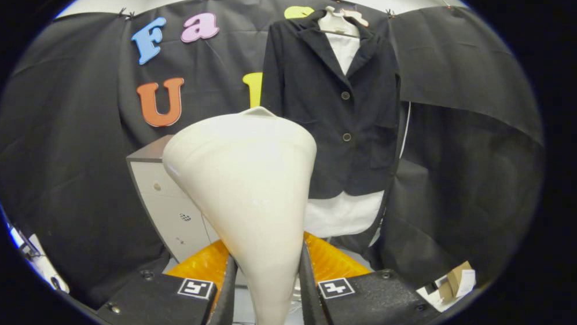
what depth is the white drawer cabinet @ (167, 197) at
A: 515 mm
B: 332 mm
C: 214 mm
A
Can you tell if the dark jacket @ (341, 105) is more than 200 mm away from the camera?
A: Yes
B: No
A
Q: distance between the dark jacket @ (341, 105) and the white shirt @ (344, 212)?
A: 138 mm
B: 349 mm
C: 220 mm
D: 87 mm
B
